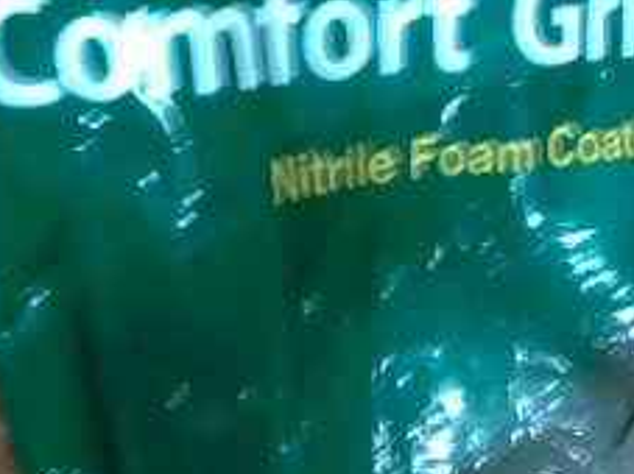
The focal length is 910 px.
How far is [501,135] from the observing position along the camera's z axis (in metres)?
0.103

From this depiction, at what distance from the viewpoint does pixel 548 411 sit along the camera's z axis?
110 millimetres

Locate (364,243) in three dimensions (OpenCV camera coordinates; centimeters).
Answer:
(0.5, 0.1, 10.2)

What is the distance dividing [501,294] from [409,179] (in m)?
0.018

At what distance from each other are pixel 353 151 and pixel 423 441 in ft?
0.115

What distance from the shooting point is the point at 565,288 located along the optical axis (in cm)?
10.9

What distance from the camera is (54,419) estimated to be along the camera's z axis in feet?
0.325

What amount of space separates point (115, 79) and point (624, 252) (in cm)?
6.3

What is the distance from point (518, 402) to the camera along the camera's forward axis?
109 mm

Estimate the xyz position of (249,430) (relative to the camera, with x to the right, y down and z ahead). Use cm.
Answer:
(-0.7, 2.1, 10.2)

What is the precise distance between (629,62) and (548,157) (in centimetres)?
1.5

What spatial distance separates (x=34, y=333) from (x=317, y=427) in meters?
0.033

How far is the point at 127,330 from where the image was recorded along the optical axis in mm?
96

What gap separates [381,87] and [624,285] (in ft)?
0.130

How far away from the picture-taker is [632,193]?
10.9 cm

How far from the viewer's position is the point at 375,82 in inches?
3.86

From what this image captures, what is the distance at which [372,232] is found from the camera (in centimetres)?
10.2

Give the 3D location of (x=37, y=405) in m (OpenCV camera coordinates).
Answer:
(-0.030, 0.018, 0.099)
